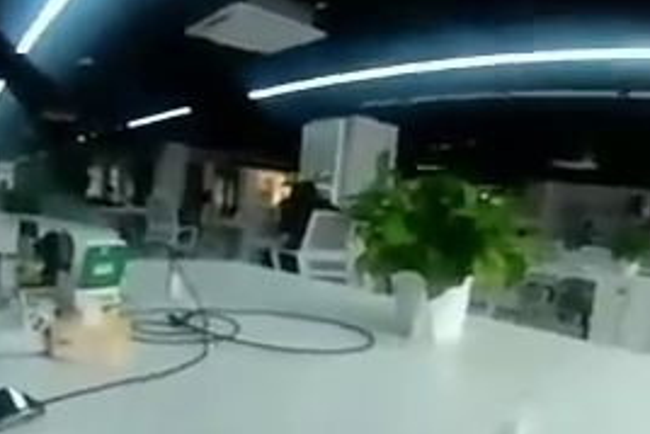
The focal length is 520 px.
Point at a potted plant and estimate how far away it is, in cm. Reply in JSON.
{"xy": [440, 233], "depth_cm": 86.7}
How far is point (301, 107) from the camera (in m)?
5.233
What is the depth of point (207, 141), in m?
5.040
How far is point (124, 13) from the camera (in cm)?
360.0
